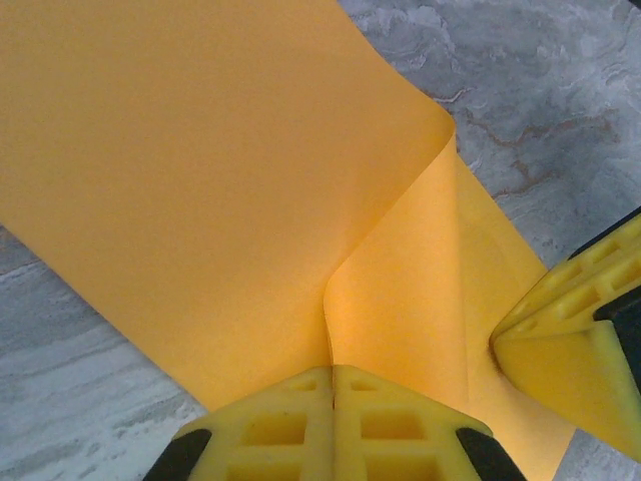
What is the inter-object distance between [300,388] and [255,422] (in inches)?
0.49

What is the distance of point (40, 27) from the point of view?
82 mm

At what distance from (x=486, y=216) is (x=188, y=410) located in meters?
0.098

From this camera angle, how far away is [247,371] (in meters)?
0.089

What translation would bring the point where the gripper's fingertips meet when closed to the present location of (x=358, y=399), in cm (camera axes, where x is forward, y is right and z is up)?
(-2.0, 0.5, 0.6)

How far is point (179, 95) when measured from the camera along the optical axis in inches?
3.58

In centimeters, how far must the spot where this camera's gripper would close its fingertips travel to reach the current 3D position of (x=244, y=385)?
2.0

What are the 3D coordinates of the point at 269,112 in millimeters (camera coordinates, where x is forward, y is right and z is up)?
(99, -14, 32)

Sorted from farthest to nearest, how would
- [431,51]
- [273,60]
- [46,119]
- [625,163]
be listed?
1. [625,163]
2. [431,51]
3. [273,60]
4. [46,119]

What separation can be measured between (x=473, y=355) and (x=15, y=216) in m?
0.117

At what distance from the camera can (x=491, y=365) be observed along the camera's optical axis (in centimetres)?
11.6

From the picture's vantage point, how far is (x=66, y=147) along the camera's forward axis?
0.081 meters

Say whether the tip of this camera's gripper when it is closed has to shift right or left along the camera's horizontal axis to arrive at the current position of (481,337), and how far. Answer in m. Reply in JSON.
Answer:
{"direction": "right", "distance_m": 0.045}

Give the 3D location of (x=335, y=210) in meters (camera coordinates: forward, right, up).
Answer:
(0.102, 0.002, 0.008)

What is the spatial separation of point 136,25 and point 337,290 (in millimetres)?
78

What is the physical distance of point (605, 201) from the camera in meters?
0.146

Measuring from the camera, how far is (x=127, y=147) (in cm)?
8.5

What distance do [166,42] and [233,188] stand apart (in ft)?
0.123

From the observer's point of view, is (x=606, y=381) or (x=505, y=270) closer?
(x=606, y=381)

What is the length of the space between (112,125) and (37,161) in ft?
0.053

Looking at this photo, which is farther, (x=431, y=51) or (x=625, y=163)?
(x=625, y=163)

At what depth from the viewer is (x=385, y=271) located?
0.342 feet

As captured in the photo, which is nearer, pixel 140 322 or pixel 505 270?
pixel 140 322

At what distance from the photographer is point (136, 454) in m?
0.080

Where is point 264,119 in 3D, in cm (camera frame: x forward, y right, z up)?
(9.8, -1.5, 3.0)

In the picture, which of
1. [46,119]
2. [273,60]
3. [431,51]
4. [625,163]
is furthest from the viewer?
[625,163]

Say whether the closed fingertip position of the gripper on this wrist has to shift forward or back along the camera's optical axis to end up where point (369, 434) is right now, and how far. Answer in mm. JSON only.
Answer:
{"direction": "back", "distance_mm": 21}
